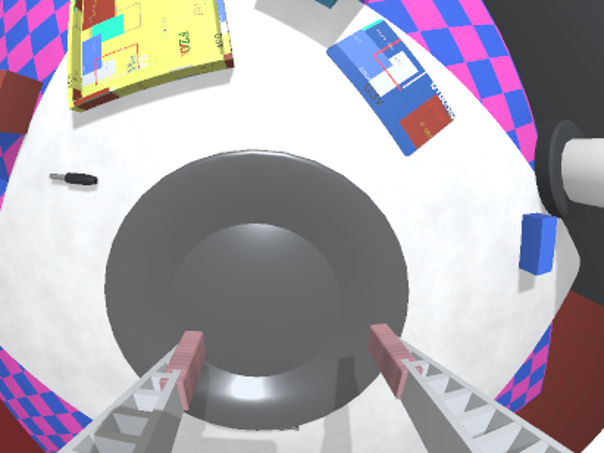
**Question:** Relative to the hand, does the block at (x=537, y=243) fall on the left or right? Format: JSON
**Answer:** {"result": "right"}

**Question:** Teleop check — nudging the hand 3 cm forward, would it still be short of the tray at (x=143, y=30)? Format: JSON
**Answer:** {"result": true}

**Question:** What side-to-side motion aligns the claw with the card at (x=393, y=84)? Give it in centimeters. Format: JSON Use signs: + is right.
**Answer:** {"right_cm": 7.1}

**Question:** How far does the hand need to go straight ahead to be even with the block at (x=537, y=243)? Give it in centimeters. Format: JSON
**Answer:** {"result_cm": 3.2}

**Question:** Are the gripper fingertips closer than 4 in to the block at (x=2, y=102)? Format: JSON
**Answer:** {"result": false}

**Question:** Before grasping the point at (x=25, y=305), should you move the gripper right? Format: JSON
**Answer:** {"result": false}

